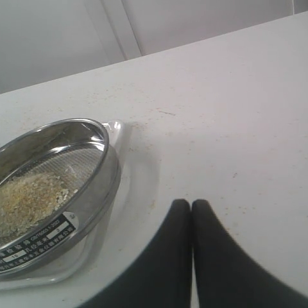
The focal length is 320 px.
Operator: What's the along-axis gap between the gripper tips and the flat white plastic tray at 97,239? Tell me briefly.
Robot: Something like 16.0 cm.
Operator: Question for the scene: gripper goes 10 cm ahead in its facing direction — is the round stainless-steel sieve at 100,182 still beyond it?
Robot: Yes.
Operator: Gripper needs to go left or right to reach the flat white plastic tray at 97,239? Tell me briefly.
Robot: Left, judging by the image.
